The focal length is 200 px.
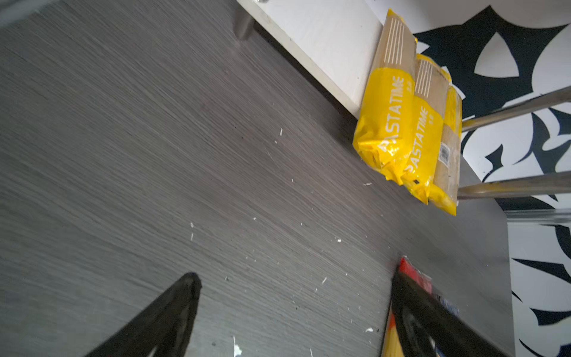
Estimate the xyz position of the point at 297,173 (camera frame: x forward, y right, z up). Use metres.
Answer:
(0.290, 0.010, -0.001)

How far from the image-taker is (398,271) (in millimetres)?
358

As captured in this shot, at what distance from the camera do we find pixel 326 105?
0.347 meters

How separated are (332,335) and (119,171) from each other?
308 millimetres

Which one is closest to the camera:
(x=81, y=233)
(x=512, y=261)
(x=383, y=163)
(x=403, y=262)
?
(x=81, y=233)

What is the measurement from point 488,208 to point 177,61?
2.965 ft

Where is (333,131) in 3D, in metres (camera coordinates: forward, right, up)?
(0.344, 0.074, 0.065)

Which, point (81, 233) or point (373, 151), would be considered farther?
point (373, 151)

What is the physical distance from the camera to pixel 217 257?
0.215 m

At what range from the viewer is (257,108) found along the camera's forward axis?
27.7cm

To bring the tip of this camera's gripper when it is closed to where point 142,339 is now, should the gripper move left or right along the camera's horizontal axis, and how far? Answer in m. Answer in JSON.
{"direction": "left", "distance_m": 0.042}

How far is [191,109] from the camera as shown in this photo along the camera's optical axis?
0.232 meters

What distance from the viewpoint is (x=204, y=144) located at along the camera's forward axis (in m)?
0.232

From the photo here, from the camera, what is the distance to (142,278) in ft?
0.592

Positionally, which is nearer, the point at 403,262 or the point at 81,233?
the point at 81,233

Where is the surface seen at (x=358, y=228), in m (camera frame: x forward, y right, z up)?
(0.328, 0.112, -0.087)

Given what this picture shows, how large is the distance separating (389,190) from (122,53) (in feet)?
1.444

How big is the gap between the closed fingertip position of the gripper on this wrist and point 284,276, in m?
0.170

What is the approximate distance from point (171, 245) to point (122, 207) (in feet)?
0.179

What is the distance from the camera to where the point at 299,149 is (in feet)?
0.985

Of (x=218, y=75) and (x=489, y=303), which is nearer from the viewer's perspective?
(x=218, y=75)

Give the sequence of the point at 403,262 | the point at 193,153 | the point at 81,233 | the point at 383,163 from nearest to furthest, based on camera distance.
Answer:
the point at 81,233 → the point at 193,153 → the point at 383,163 → the point at 403,262

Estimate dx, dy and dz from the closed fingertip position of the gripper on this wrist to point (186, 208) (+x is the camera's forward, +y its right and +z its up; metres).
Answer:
(0.114, -0.109, 0.015)

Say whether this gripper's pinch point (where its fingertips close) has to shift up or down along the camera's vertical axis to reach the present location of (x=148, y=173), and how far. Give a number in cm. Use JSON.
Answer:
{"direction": "up", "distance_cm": 5.0}

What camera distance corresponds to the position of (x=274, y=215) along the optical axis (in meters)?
0.259

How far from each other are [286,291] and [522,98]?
685 mm

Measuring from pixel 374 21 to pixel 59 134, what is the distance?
45.1 cm
